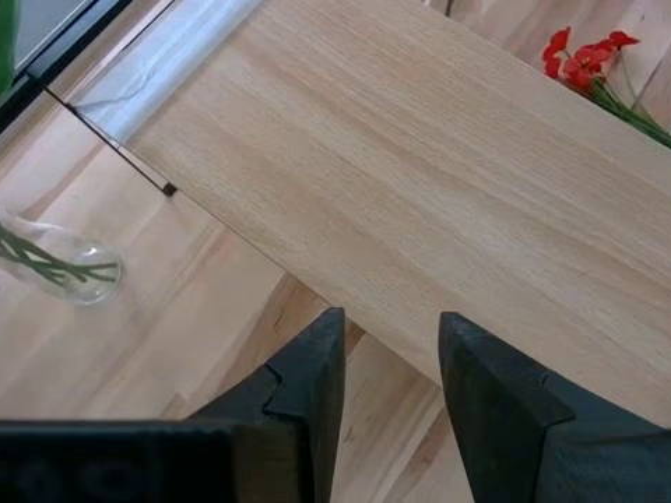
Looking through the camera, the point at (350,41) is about 29.5 centimeters away.
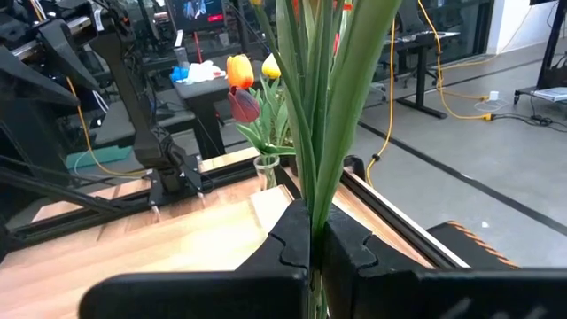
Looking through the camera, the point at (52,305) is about 28.1 centimeters away.
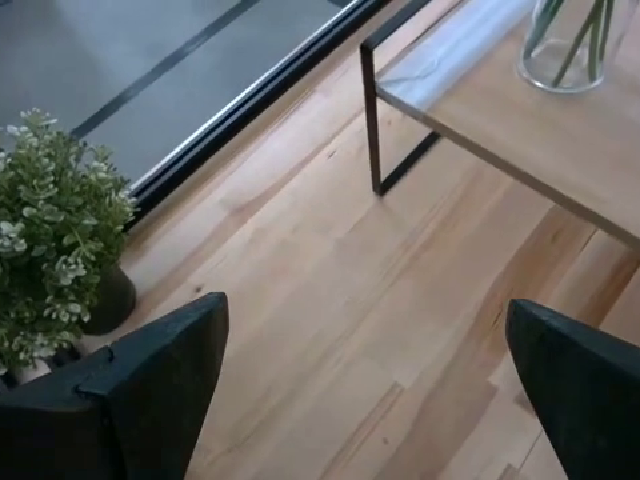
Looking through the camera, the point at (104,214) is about 29.9 centimeters away.
